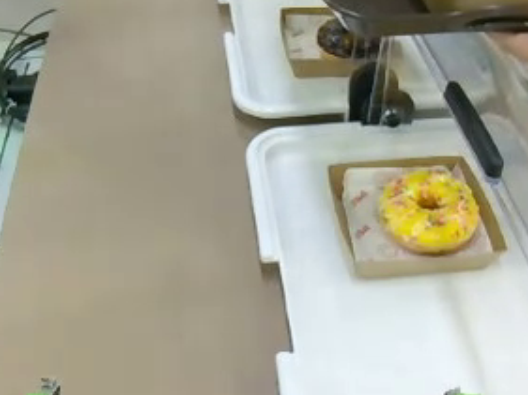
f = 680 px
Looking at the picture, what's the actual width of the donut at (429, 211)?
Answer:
Close to 94mm.
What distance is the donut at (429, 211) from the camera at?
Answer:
The donut at (429, 211) sits about 607mm away.
